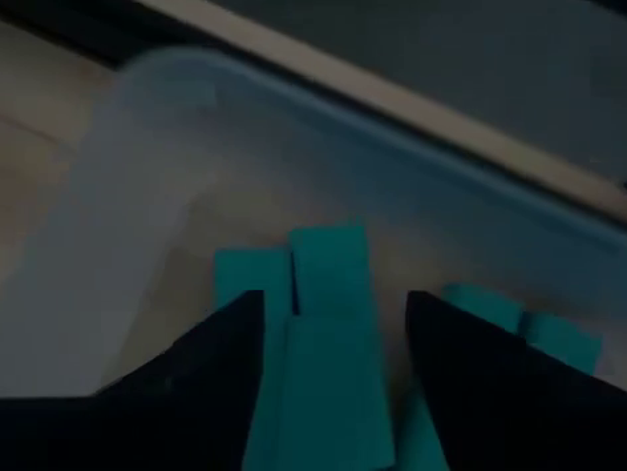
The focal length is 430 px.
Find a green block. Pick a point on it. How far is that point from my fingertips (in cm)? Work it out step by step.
Where the fingertips would meet: at (338, 308), depth ≈ 10.9 cm
Green block: at (555, 337), depth ≈ 14.1 cm
Forward = object depth - fingertip depth = 14.1 - 10.9 = 3.2 cm
Right of the fingertips ≈ 7.5 cm
Down from the fingertips ≈ 1.5 cm
Total distance = sqrt(forward^2 + right^2 + down^2) = sqrt(3.2^2 + 7.5^2 + 1.5^2) = 8.3 cm
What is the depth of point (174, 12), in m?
0.16
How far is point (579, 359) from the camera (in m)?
0.14
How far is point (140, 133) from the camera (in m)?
0.16
